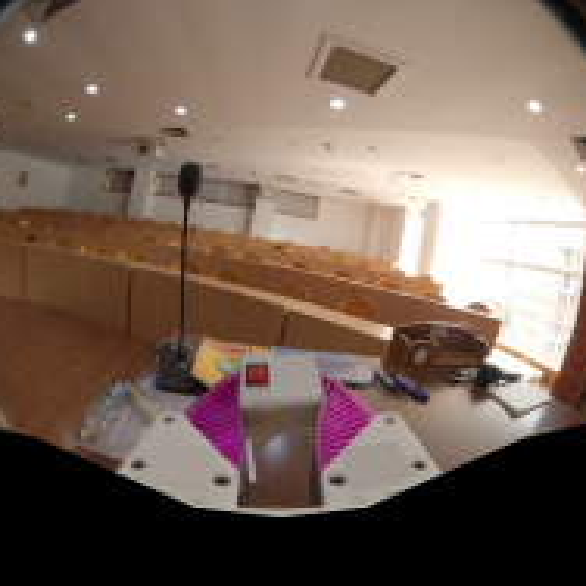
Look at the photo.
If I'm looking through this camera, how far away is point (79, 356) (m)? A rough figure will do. 1.8 m
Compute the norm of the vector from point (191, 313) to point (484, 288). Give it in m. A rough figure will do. 5.4 m
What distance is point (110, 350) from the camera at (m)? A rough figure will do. 2.1 m
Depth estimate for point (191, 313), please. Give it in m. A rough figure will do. 2.4 m
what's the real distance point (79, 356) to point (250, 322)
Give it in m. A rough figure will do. 1.6 m
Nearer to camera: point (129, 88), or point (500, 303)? Point (129, 88)
